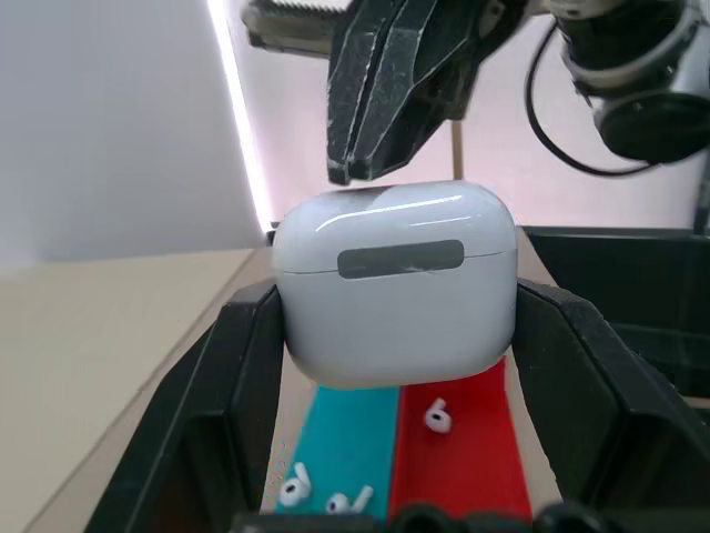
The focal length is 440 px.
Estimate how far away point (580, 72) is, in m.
0.228
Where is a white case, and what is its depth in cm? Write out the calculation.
Location: (397, 277)
Edges: (281, 296), (516, 274)
Span in the image = √((516 - 281)² + (296 - 274)²) = 236 px
True span ≈ 4.9 cm
Depth = focal length × true span / span in the image = 440 × 4.9 / 236 = 9.1 cm
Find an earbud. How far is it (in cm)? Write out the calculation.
Location: (437, 419)
Edges: (432, 405), (442, 432)
Span in the image = √((442 - 432)² + (432 - 405)²) = 29 px
True span ≈ 2.1 cm
Depth = focal length × true span / span in the image = 440 × 2.1 / 29 = 31.9 cm
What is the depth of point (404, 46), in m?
0.086
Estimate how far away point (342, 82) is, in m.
0.087
